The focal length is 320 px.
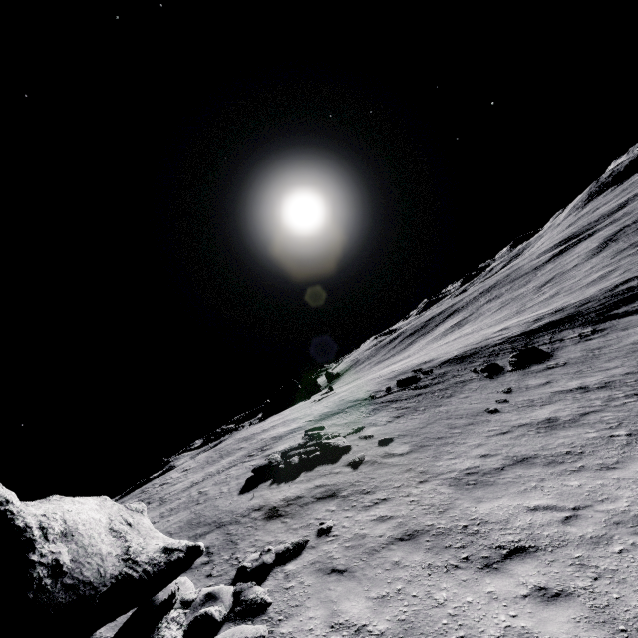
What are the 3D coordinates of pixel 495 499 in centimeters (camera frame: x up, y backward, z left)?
(-429, -756, -419)

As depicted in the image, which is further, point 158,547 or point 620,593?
point 158,547

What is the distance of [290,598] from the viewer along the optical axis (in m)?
6.45

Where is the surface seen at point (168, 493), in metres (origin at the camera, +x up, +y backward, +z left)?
(-11.97, -21.83, 10.27)

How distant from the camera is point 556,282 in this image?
155ft

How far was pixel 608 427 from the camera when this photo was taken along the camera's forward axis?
9453 mm

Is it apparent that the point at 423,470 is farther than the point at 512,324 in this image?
No

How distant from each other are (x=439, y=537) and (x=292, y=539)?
405 centimetres

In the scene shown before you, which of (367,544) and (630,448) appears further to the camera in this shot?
(630,448)

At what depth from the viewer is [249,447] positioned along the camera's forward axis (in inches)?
1025

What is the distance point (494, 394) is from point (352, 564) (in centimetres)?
1285

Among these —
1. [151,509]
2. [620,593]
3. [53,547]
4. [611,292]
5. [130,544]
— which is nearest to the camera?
[620,593]

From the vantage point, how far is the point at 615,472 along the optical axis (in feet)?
23.4

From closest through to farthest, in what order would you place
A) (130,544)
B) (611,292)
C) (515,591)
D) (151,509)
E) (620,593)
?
(620,593) < (515,591) < (130,544) < (151,509) < (611,292)

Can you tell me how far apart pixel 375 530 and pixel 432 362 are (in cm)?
2441

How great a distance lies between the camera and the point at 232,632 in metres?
5.68

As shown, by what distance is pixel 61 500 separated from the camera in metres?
7.48

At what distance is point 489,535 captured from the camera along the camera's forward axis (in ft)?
20.9

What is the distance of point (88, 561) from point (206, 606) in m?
2.56

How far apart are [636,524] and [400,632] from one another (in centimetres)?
440

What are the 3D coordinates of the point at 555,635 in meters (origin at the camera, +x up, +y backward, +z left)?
(-4.06, -4.09, -3.04)

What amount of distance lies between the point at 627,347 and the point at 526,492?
1433 cm

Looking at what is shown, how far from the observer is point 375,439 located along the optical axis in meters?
15.4
